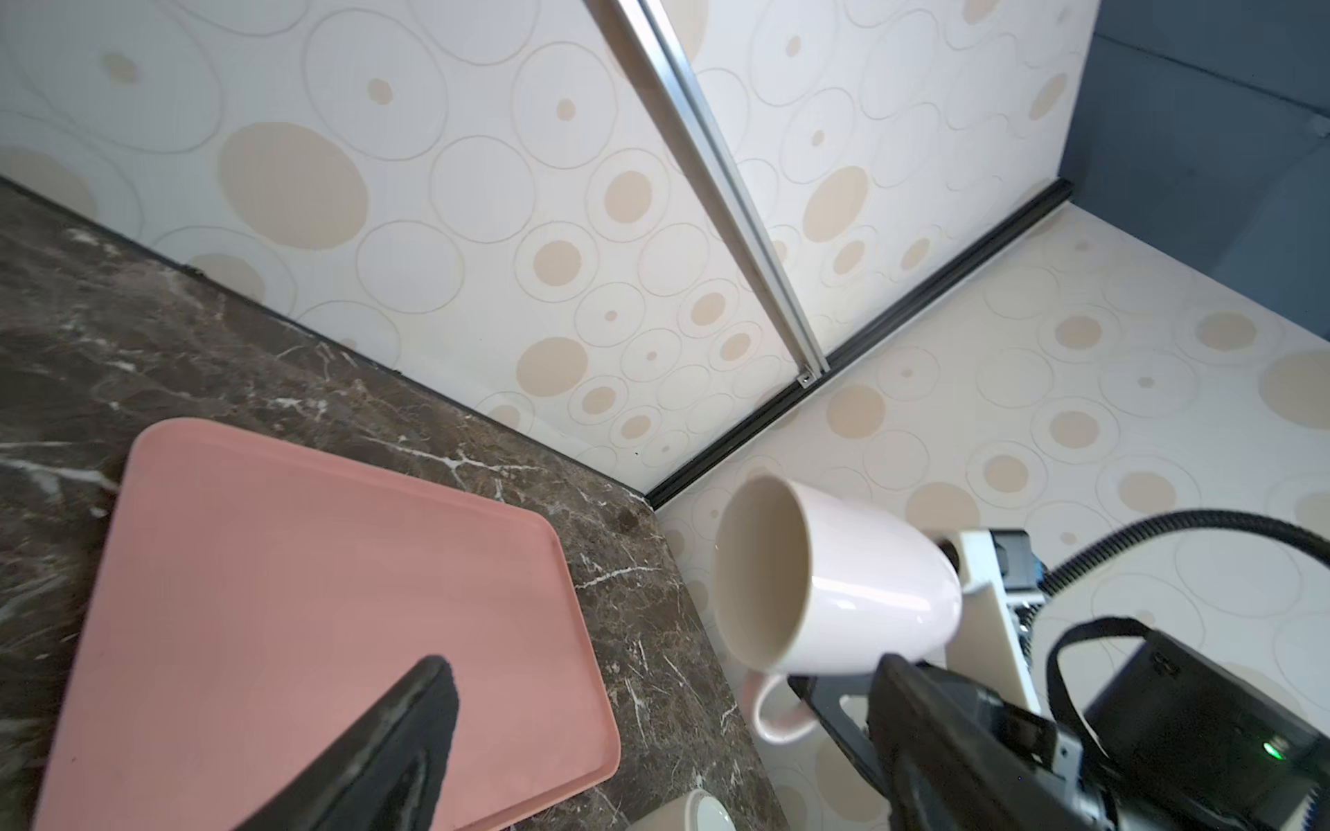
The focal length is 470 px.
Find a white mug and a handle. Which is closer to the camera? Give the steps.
White mug: pixel (833, 586), depth ≈ 18.7 cm
Handle: pixel (792, 725), depth ≈ 22.0 cm
Depths: 18.7 < 22.0
Answer: white mug
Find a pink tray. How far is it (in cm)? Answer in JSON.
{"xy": [293, 566], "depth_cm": 31.2}
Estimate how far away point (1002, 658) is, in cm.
23.6
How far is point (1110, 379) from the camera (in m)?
0.709
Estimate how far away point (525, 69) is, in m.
0.418
